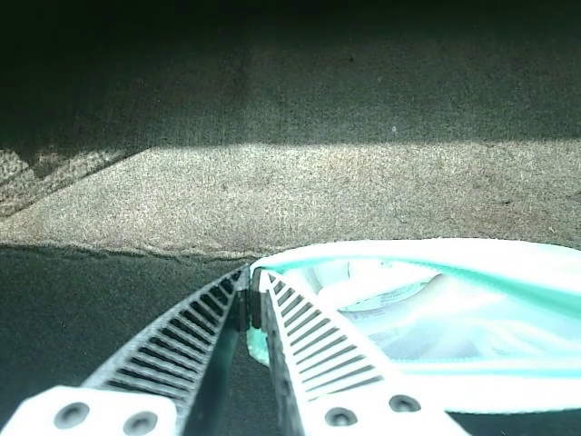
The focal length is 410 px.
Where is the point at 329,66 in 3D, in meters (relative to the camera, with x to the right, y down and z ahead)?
(0.035, -0.102, 0.292)

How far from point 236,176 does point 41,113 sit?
6.26 inches

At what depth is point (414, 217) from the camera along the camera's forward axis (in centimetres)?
28.0

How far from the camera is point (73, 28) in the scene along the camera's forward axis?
12.40 inches

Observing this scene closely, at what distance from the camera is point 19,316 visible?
30.5cm

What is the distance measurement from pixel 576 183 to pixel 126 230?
12.16 inches

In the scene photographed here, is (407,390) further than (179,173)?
No

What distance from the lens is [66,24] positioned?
316 millimetres

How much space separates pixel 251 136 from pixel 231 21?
0.086 meters

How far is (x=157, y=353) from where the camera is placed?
9.1 cm

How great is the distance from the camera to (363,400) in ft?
0.247

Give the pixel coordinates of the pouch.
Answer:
[436, 319]

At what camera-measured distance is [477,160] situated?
27.8 centimetres

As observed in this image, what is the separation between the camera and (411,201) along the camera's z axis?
28.1cm

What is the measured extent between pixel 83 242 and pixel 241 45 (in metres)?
0.184

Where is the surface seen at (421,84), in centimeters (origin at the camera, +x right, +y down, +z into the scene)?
(9.6, -8.7, 28.3)

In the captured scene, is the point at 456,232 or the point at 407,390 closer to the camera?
the point at 407,390
